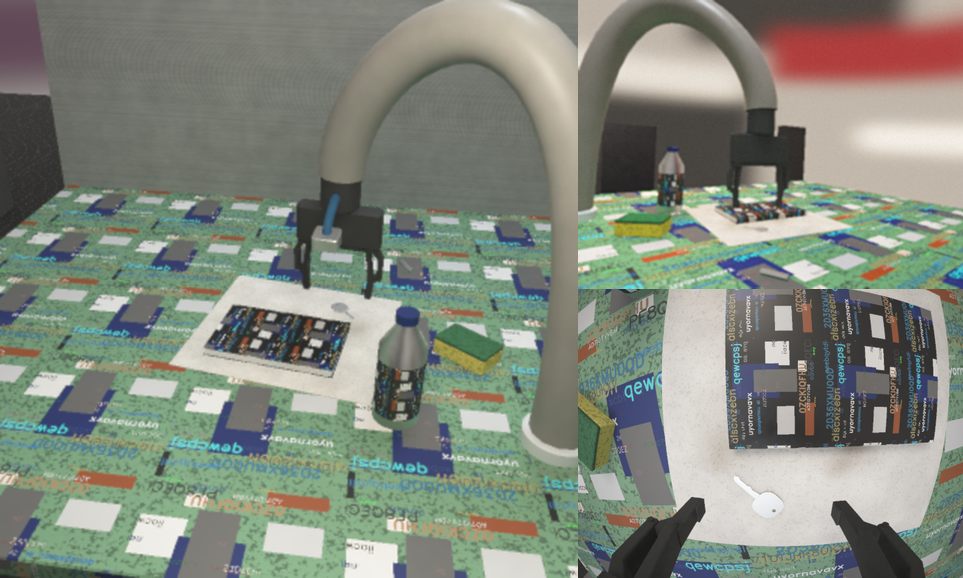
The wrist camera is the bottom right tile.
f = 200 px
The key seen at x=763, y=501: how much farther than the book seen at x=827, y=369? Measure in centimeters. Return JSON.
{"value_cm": 3.5}
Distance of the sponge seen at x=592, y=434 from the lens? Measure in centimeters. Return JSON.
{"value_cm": 14.2}
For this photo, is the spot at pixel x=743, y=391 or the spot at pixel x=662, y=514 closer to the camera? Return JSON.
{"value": "spot at pixel x=743, y=391"}
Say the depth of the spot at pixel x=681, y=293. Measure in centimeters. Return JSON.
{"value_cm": 14.2}
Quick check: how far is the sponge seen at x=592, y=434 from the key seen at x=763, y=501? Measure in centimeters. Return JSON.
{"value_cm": 19.1}
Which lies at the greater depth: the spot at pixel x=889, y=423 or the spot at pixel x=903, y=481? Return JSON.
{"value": "spot at pixel x=903, y=481"}
